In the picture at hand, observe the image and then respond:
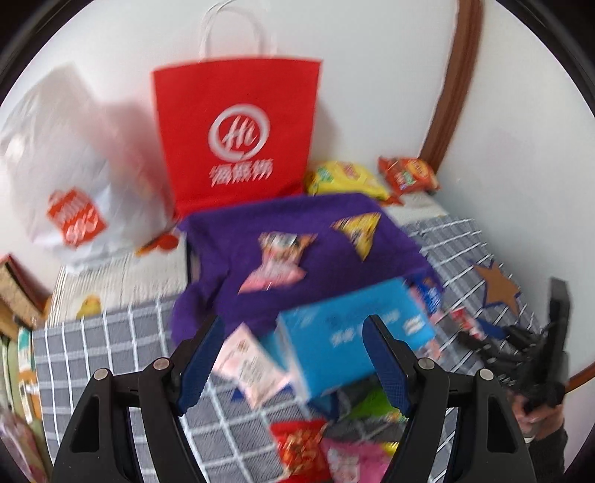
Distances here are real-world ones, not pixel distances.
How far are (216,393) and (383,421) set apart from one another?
18.3cm

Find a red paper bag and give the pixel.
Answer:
(238,130)

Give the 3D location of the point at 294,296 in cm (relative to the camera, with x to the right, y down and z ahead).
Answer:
(0.2, 4.7, 28.6)

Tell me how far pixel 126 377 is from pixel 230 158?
316mm

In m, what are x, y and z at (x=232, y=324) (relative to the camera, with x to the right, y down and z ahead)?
(-0.063, 0.068, 0.223)

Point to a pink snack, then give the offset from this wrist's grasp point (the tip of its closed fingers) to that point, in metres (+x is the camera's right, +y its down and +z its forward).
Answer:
[277, 260], offset (-0.018, -0.033, 0.135)

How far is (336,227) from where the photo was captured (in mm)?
374

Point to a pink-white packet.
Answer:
(253, 364)

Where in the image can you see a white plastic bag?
(63, 148)

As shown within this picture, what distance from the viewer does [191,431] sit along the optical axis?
0.168 meters

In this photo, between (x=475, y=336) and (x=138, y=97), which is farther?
(x=138, y=97)

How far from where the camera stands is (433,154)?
0.558 m

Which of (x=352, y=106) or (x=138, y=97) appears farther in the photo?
(x=352, y=106)

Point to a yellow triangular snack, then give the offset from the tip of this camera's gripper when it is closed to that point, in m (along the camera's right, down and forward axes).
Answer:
(359, 230), offset (0.100, -0.077, 0.203)

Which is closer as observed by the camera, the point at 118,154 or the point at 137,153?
the point at 118,154

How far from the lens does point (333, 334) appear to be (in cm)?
20.1

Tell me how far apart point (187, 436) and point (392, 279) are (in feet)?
1.105

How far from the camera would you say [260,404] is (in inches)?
7.75

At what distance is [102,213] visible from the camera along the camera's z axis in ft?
0.750

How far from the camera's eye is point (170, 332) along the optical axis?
235 mm

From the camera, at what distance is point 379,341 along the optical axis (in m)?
0.090

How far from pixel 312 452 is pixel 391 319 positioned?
15.4cm

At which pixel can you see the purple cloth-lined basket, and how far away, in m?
[298, 223], 0.386 m
